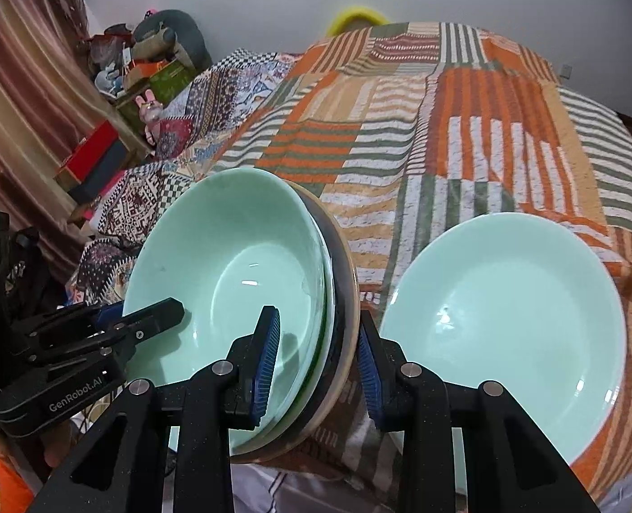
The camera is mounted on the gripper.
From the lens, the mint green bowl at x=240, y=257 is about 168 millimetres away.
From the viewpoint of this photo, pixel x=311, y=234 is 110 millimetres away.
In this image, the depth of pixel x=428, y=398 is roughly 63 millimetres.
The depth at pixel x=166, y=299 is 153 millimetres.
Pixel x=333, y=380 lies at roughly 102 millimetres from the camera.
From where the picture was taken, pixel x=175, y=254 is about 164 millimetres away.
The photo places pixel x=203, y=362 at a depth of 152 millimetres.
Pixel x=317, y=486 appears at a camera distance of 143 millimetres.
